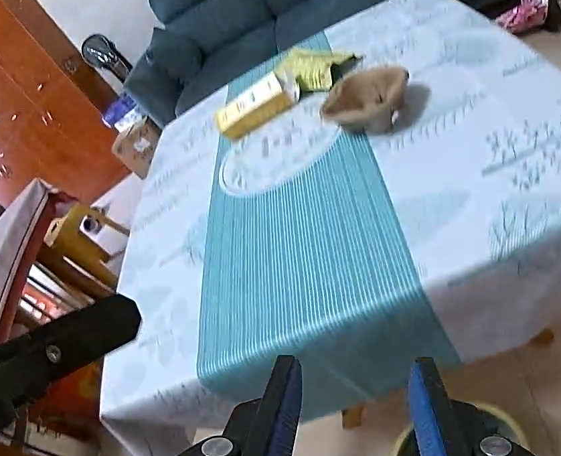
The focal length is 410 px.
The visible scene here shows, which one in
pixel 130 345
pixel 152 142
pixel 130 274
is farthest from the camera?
pixel 152 142

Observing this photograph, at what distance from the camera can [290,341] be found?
345mm

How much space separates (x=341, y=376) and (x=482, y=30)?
499 mm

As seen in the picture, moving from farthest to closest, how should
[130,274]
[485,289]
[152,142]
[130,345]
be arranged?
[152,142], [130,274], [130,345], [485,289]

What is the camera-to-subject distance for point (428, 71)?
0.484 m

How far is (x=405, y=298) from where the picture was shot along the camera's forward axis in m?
0.308

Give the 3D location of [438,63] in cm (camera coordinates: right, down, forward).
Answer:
(19.9, -22.5, 48.8)

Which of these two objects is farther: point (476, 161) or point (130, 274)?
point (130, 274)

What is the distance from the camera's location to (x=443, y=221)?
0.328m

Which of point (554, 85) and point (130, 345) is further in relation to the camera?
point (130, 345)

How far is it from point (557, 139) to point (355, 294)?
0.237 meters

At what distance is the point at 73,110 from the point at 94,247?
1.028m

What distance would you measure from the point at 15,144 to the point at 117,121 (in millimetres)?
920

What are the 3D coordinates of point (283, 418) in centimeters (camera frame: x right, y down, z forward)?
(0.0, 4.8, 9.7)

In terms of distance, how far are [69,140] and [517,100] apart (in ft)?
9.307

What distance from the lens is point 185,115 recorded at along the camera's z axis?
0.871 m

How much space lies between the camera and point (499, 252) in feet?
0.921

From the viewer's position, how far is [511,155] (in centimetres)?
32.8

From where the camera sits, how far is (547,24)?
1395 millimetres

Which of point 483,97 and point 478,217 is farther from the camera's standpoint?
point 483,97

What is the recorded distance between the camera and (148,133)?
234.3 centimetres

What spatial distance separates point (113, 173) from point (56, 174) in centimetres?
48.1

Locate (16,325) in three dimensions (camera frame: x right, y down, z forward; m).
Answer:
(-1.272, 0.405, 1.616)
